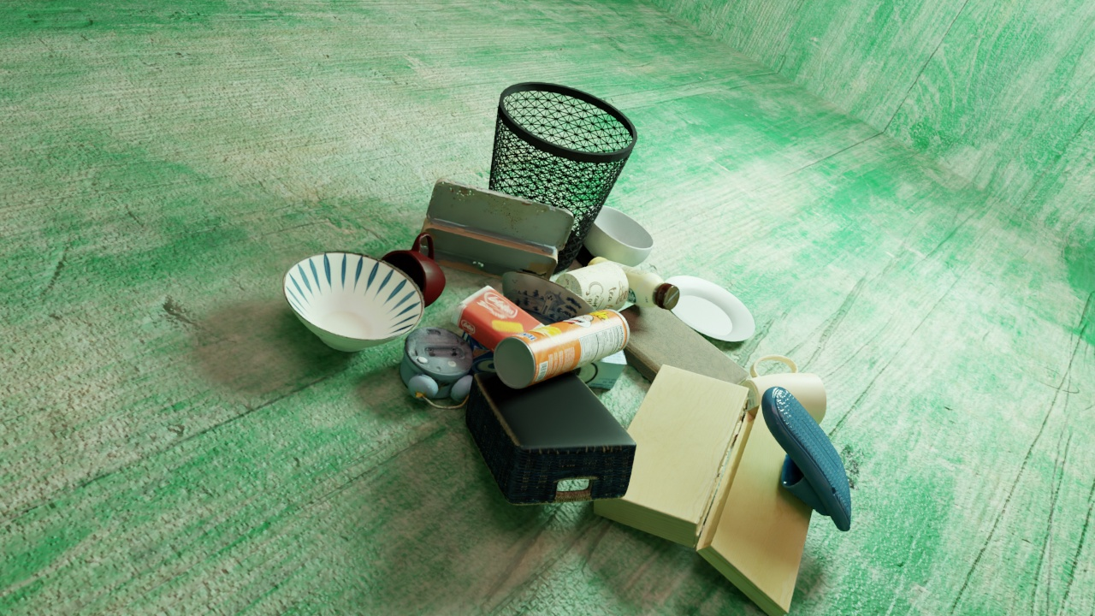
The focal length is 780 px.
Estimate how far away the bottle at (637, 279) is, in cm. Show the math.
Edge pixels: (587, 265), (679, 295)
Physical size parallel to the image plane ≈ 15.3 cm
Apparent size = √((679 − 587)² + (295 − 265)²) = 97 px
Distance = focal length × physical size / apparent size = 780 × 15.3 / 97 = 123.0 cm
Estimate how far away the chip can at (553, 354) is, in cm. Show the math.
Edge pixels: (495, 369), (627, 322)
Physical size parallel to the image plane ≈ 17.7 cm
Apparent size = √((627 − 495)² + (369 − 322)²) = 140 px
Distance = focal length × physical size / apparent size = 780 × 17.7 / 140 = 98.6 cm
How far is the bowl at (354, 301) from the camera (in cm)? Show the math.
Edge pixels: (286, 300), (424, 300)
Physical size parallel to the image plane ≈ 17.6 cm
Apparent size = 424 − 286 = 138 px
Distance = focal length × physical size / apparent size = 780 × 17.6 / 138 = 99.5 cm
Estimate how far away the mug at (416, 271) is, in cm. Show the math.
Edge pixels: (388, 252), (434, 302)
Physical size parallel to the image plane ≈ 9.5 cm
Apparent size = √((434 − 388)² + (302 − 252)²) = 68 px
Distance = focal length × physical size / apparent size = 780 × 9.5 / 68 = 109.0 cm
